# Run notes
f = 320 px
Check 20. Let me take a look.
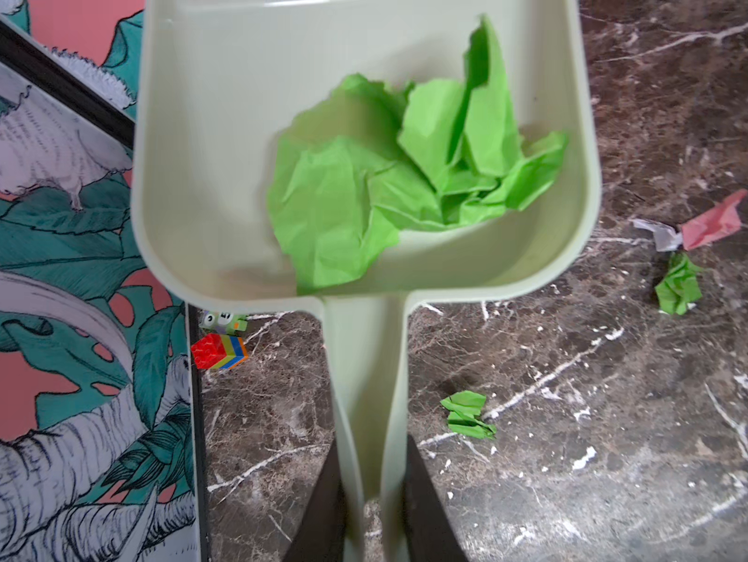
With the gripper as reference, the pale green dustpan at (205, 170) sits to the left.
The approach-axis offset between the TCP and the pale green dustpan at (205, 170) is 46 millimetres.
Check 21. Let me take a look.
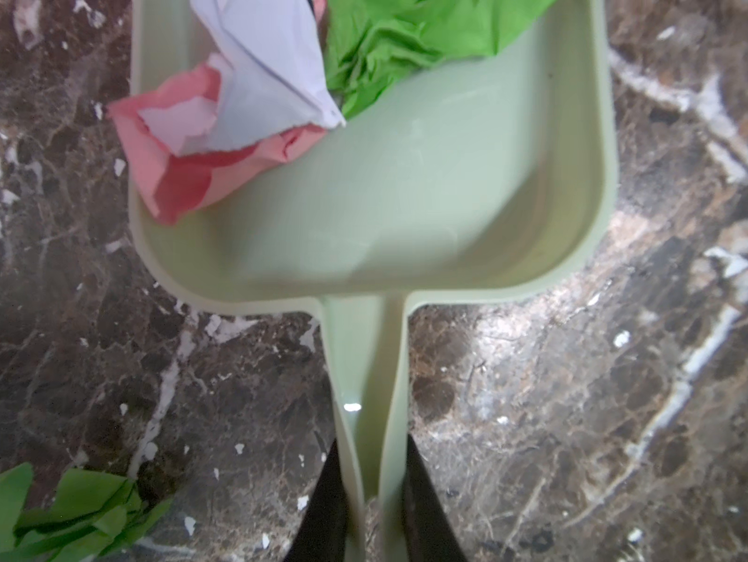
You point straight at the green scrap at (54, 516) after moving 125 millimetres left and 49 millimetres down.
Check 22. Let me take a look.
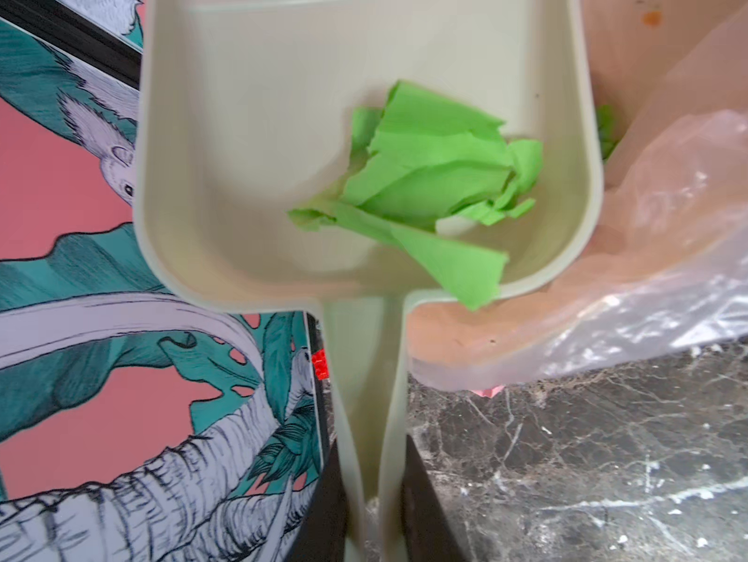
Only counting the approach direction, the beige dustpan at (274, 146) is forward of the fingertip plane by 53 millimetres.
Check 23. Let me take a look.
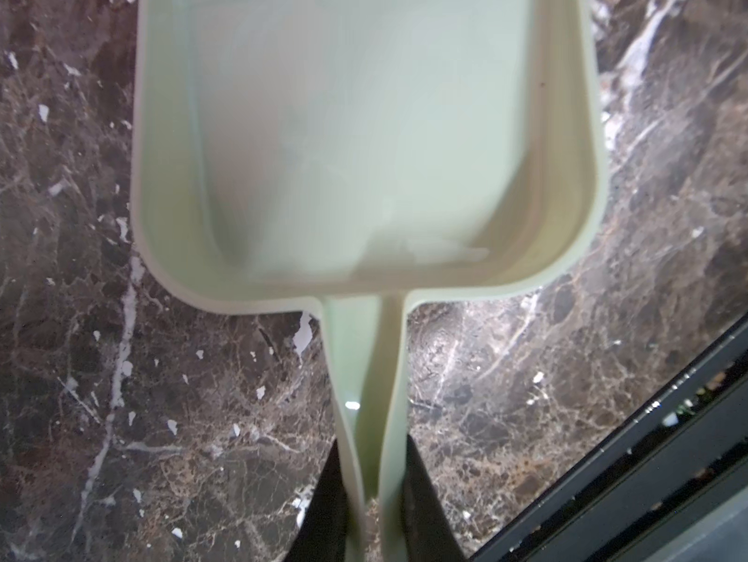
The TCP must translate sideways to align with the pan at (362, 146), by 3 millimetres left.
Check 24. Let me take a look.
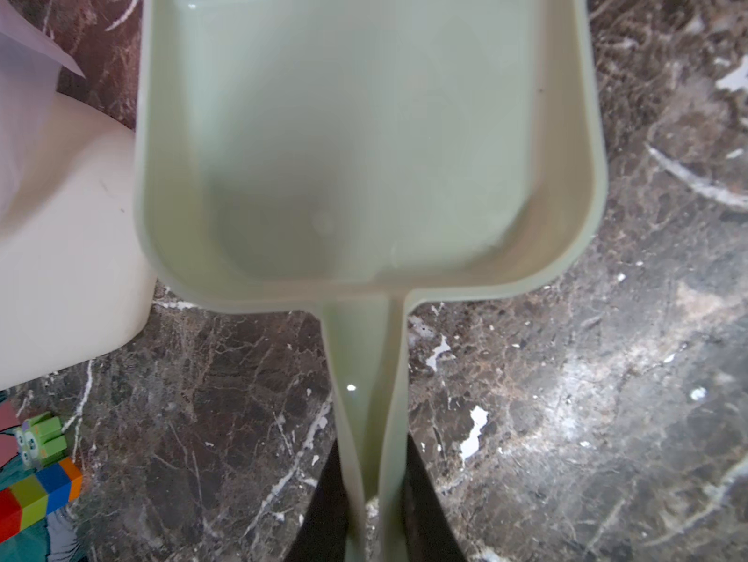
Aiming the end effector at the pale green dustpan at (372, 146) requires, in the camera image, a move up.
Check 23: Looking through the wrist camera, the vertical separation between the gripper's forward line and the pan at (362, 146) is 75 millimetres up.
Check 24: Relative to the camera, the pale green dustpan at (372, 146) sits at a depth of 106 millimetres.
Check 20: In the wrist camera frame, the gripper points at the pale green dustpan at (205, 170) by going up.
